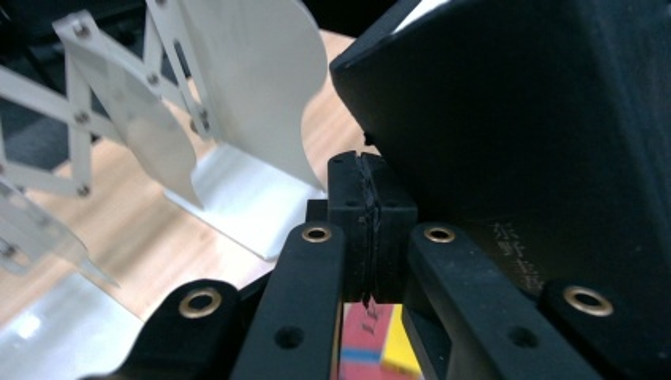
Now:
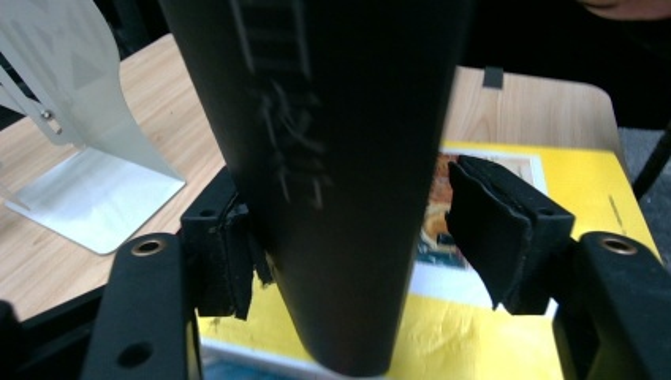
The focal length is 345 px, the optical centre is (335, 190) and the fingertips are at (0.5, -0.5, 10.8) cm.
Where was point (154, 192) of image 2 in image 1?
[296, 201]
